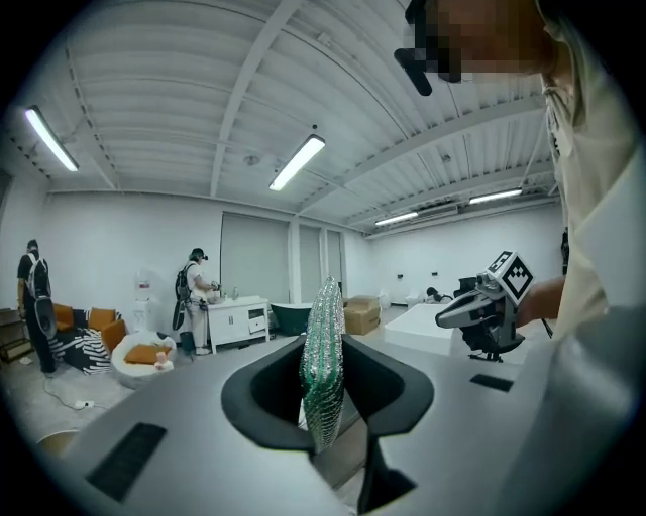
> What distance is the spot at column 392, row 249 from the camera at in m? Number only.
4.87
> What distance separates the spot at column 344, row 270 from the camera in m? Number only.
4.75
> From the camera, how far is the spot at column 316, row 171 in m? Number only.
2.36
